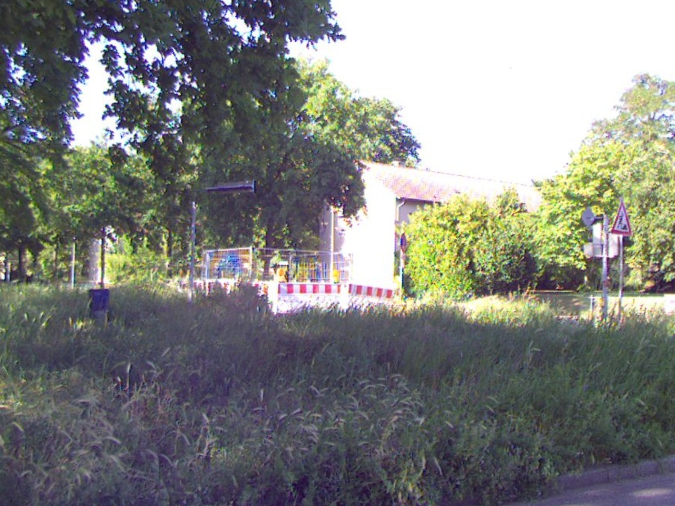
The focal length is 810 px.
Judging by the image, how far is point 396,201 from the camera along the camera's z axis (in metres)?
58.8

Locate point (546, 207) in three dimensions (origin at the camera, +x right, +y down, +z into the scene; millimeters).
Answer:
(10824, -2257, 42404)

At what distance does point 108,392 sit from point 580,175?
3889 cm

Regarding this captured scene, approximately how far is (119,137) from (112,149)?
7.1 inches

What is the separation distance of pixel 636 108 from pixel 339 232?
2288cm

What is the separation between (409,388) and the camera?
22.9 feet

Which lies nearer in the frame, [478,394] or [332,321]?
[478,394]

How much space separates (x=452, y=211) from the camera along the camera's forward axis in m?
48.5

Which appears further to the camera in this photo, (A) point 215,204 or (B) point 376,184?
(B) point 376,184

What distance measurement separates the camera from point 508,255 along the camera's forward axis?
4575cm

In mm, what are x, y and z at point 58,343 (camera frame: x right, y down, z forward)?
(-3087, 957, 8778)

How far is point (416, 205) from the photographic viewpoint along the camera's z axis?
49898 millimetres

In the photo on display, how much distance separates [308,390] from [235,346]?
1378mm

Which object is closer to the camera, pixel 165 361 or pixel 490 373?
pixel 165 361

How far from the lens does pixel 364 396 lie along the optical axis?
6.96 meters

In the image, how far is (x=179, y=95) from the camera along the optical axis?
7.54 meters

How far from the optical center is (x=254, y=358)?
831 centimetres

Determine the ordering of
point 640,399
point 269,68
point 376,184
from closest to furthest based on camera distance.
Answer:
point 269,68, point 640,399, point 376,184

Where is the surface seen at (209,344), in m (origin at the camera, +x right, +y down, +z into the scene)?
(-1.34, 0.91, 8.29)

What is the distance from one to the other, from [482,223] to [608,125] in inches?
618

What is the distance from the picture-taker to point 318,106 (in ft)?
103

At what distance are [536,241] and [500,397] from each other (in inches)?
1435

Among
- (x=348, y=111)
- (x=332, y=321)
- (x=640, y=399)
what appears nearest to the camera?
(x=640, y=399)
